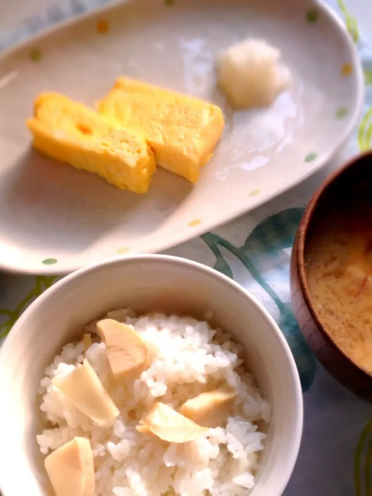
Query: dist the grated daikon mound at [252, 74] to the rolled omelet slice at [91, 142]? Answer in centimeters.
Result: 8.0cm.
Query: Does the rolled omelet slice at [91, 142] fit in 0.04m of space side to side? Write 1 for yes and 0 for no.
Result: 1
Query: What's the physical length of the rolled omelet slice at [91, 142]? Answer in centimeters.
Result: 5.8cm.
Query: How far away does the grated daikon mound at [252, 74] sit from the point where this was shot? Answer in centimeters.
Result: 33.6cm.
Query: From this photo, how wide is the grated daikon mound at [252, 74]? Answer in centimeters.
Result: 3.3cm.
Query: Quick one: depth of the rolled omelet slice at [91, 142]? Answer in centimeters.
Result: 32.1cm.
